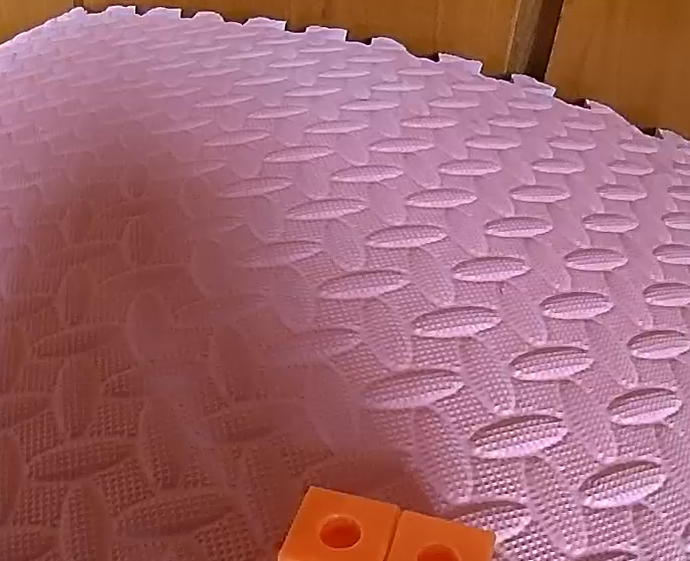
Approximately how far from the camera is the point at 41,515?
12.9cm

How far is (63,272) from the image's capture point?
0.646 ft

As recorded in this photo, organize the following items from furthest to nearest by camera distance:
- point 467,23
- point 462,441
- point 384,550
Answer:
point 467,23 > point 462,441 > point 384,550

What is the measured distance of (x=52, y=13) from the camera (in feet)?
1.618

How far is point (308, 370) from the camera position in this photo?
0.168 metres

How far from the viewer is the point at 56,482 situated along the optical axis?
137 millimetres

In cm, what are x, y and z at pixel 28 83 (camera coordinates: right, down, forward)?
(-19.0, -13.2, 33.1)

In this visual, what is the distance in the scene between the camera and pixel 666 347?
0.186m

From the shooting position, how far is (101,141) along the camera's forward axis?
10.53 inches

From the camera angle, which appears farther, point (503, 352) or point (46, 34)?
point (46, 34)

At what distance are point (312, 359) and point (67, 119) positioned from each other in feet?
0.676

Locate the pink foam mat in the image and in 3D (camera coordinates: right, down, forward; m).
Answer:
(203, 312), at (-0.043, 0.009, 0.183)

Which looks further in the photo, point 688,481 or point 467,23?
point 467,23

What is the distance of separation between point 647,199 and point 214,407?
0.213m

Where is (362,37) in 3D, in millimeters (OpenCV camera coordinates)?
(9, -166, 395)

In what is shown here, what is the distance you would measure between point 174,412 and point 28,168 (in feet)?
0.537

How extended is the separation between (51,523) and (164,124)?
19.8cm

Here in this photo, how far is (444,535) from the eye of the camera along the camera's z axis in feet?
0.359
